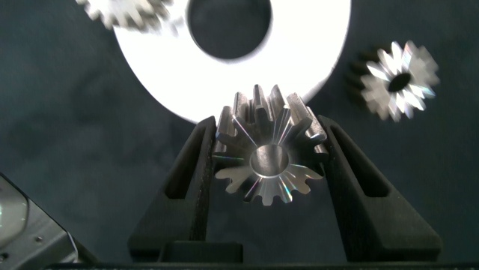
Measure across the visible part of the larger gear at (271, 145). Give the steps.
Physical size ~ 4.6 cm
Edge pixels: (216, 134), (327, 157)
Size in the image = sqrt((327 - 216)**2 + (157 - 134)**2) = 113 px
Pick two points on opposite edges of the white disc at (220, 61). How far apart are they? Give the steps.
Physical size ~ 12.8 cm
Edge pixels: (128, 61), (336, 61)
Size in the image = 336 - 128 = 208 px
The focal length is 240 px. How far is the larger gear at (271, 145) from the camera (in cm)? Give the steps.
Distance from the camera = focal length * physical size / size in the image = 240 * 4.6 / 113 = 9.8 cm
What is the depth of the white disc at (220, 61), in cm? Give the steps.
Distance from the camera = focal length * physical size / size in the image = 240 * 12.8 / 208 = 14.8 cm
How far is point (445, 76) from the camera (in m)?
0.157
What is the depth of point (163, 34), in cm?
14.3
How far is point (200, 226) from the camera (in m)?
0.076
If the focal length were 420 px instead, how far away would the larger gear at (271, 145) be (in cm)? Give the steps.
Distance from the camera = focal length * physical size / size in the image = 420 * 4.6 / 113 = 17.1 cm
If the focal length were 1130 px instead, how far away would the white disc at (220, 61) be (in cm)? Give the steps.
Distance from the camera = focal length * physical size / size in the image = 1130 * 12.8 / 208 = 69.5 cm
